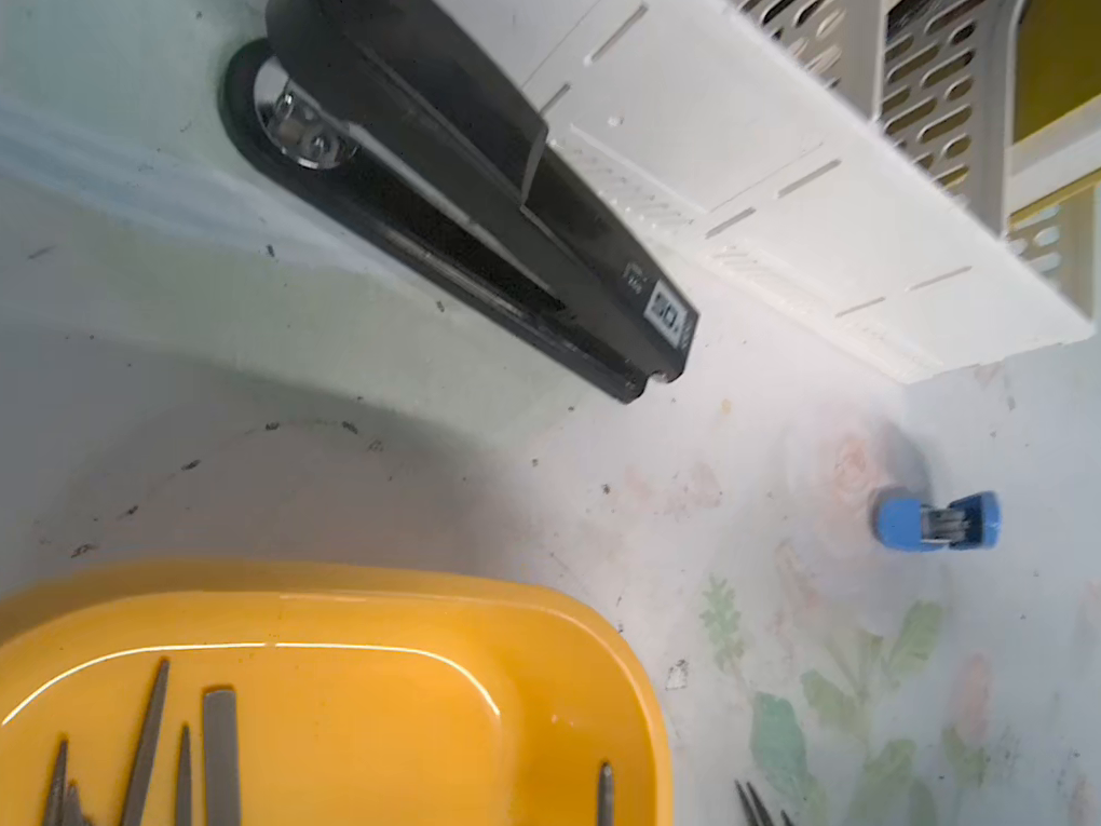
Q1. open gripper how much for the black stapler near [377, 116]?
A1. Something like 59 mm.

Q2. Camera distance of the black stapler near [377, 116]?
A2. It's roughly 173 mm from the lens.

